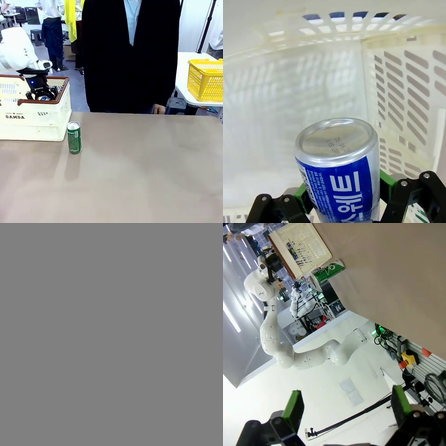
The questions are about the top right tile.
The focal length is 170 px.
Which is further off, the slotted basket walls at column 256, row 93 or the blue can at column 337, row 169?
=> the slotted basket walls
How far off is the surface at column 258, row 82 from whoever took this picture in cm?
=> 19.9 centimeters
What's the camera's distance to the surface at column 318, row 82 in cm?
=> 21.9 centimeters
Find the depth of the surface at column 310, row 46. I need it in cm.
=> 20.2 centimeters
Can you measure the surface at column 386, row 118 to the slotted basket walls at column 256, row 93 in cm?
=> 17.1 centimeters
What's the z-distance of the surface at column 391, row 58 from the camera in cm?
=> 16.8 centimeters
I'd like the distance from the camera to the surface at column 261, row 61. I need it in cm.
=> 19.2 centimeters
